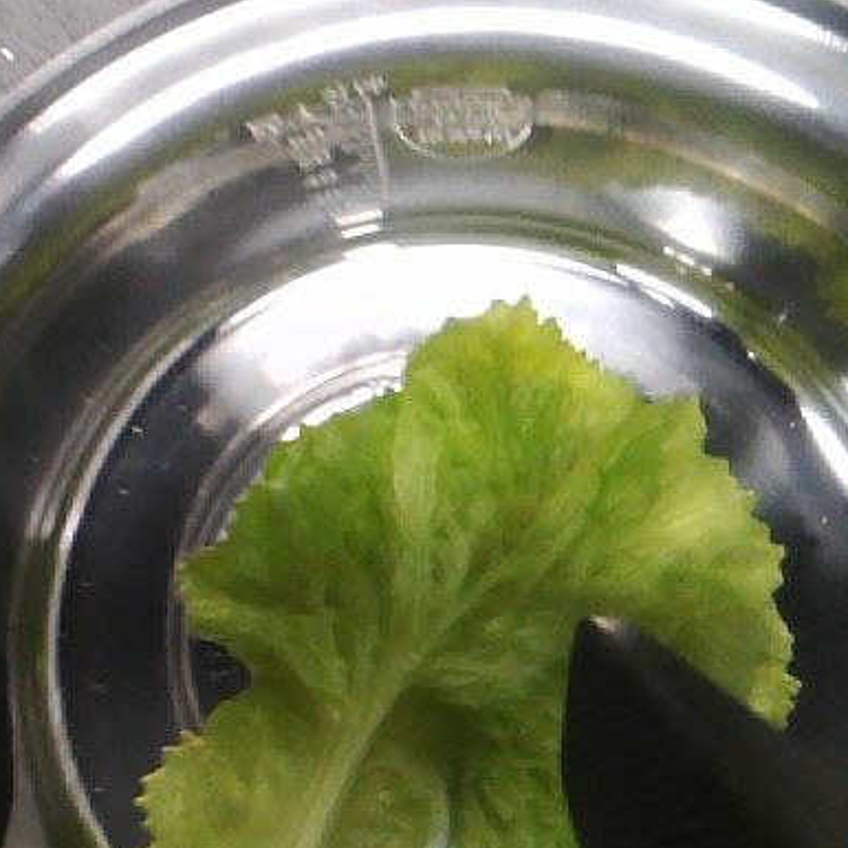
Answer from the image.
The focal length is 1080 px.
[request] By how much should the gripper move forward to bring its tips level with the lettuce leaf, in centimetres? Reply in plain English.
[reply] 10.6 centimetres.
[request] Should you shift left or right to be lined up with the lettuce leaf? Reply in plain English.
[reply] The lettuce leaf? right.
